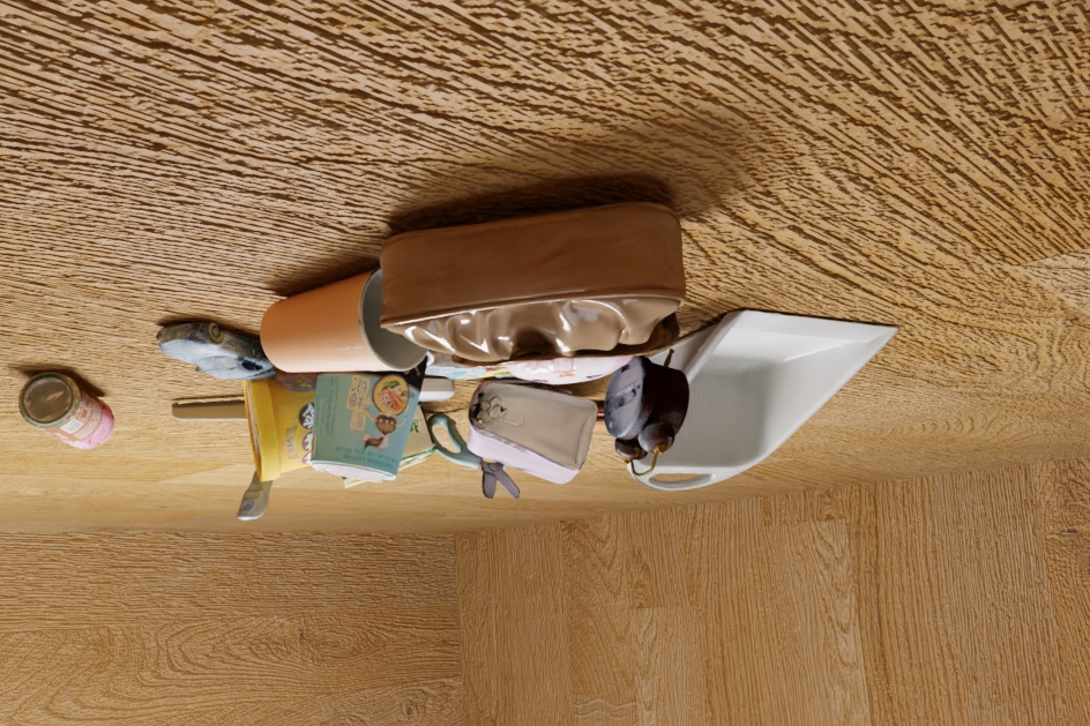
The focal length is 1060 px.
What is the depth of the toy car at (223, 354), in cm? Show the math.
Edges: (160, 329), (275, 373)
Physical size ≈ 10.9 cm
Size in the image = √((275 − 160)² + (373 − 329)²) = 123 px
Distance from the camera = focal length × physical size ÷ size in the image = 1060 × 10.9 ÷ 123 = 93.9 cm
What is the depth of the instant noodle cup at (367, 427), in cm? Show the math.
Edges: (366, 372), (366, 481)
Physical size ≈ 9.9 cm
Size in the image = 481 − 372 = 109 px
Distance from the camera = focal length × physical size ÷ size in the image = 1060 × 9.9 ÷ 109 = 96.3 cm
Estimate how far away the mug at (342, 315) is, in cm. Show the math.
Edges: (263, 350), (426, 350)
Physical size ≈ 12.4 cm
Size in the image = 426 − 263 = 163 px
Distance from the camera = focal length × physical size ÷ size in the image = 1060 × 12.4 ÷ 163 = 80.6 cm
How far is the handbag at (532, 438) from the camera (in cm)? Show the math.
Edges: (468, 414), (590, 444)
Physical size ≈ 14.9 cm
Size in the image = √((590 − 468)² + (444 − 414)²) = 126 px
Distance from the camera = focal length × physical size ÷ size in the image = 1060 × 14.9 ÷ 126 = 125.3 cm
